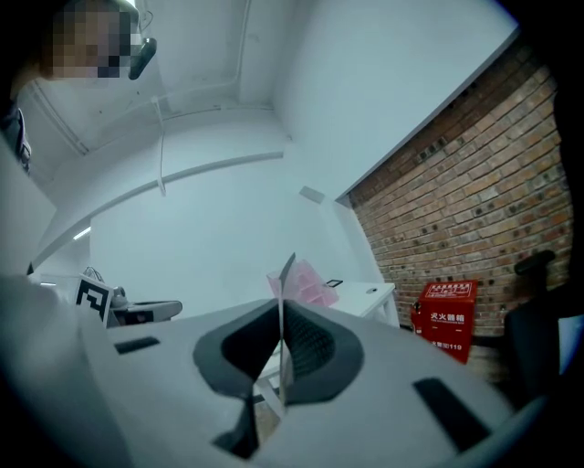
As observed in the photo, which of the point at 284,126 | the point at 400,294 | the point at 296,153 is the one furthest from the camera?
the point at 284,126

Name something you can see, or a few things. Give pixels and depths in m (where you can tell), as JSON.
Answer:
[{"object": "organizer", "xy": [310, 284], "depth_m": 0.726}, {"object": "notebook", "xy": [286, 275]}]

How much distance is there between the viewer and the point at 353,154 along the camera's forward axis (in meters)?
0.810

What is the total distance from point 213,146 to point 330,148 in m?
1.095

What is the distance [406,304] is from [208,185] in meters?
1.980

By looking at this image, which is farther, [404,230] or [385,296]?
[404,230]

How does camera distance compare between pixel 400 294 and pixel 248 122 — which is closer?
pixel 400 294

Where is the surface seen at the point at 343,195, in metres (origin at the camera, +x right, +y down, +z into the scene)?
(0.464, -0.317, 1.077)

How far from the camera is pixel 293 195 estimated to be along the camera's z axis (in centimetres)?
125.3

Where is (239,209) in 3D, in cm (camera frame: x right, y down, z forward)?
(-39.6, -19.4, 109.3)

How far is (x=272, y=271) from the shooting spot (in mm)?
1029

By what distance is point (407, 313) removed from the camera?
33.67 inches

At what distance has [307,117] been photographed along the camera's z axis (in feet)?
3.352

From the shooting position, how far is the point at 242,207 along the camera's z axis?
1.105 m

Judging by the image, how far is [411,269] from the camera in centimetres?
78.7

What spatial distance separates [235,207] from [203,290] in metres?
0.683

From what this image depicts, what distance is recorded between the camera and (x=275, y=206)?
1181mm

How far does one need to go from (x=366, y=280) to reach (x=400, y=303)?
384 millimetres
